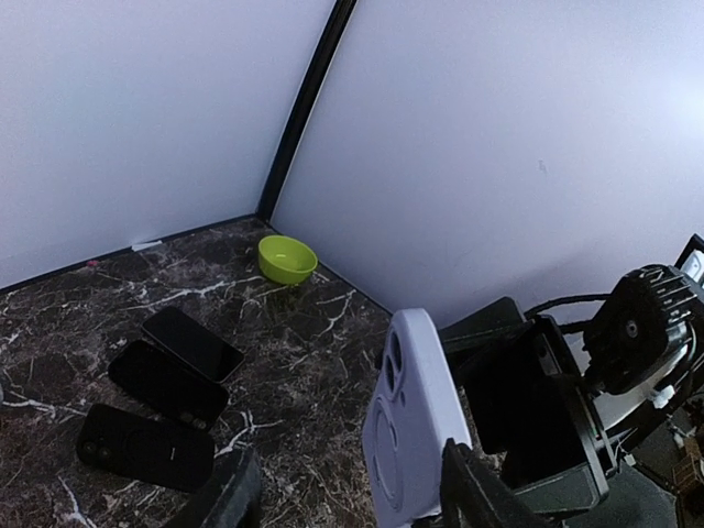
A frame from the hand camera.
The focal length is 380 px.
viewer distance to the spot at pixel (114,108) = 44.8 cm
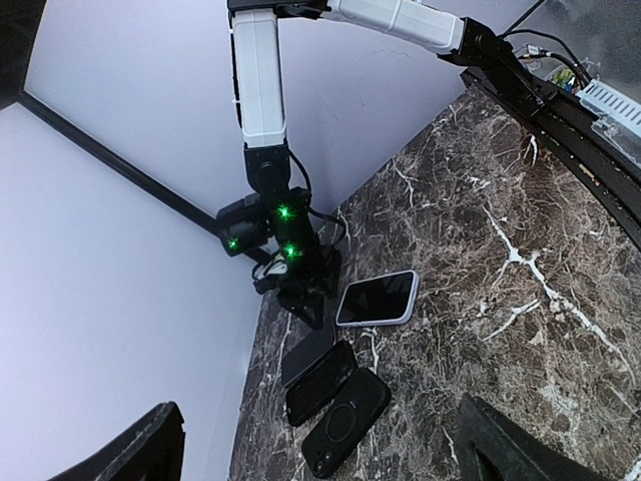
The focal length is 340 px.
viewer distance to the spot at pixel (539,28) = 46.9 cm
